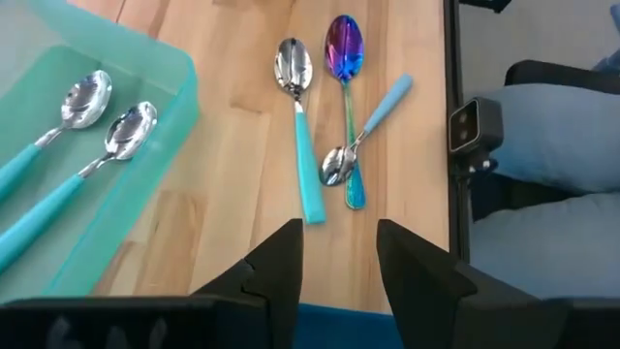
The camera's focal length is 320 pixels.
Question: Needed: the hand-frame displacement taking the fingertips to the iridescent spoon located at (343, 40). Report lengths in mm.
Answer: 21 mm to the right; 78 mm up; 258 mm forward.

Question: Is the silver-headed spoon located at (341, 159) inside 400 mm of the manipulator's finger tips? (Y/N)
Answer: Y.

Question: In this picture, the teal handle located at (313, 204) is left of the gripper or right?
Answer: Left.

Question: How far to go forward till I'm level with the teal handle located at (313, 204)? Report lengths in mm.
Answer: 162 mm.

